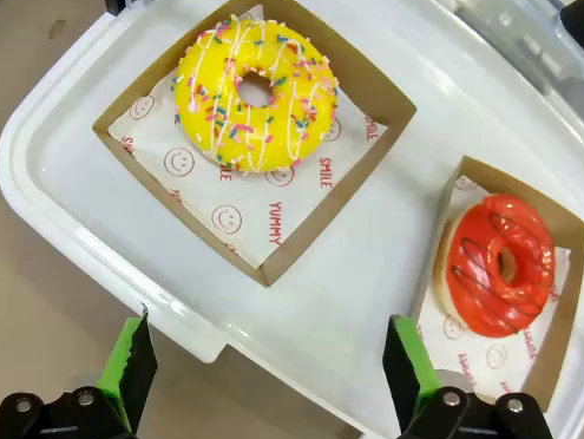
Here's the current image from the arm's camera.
Operator: depth of pixel <197, 89>
Use centimeters.
Robot: 21.6
Operator: Can you tell how far the red-glazed donut seen at <500, 264> is from the camera, in centimeters?
Robot: 25.5
Operator: What depth would a depth sensor at the camera report for pixel <330, 263>, in centimeters?
Robot: 25.4
Operator: What's the distance between the red-glazed donut seen at <500, 264> and pixel <197, 89>, in centimeters?
Robot: 21.5
Operator: How far back from the lens is pixel <294, 332>, in centimeters?
Robot: 24.3
Operator: how far is pixel <294, 332> from pixel <450, 106> in real life
Use centimeters.
Robot: 19.2
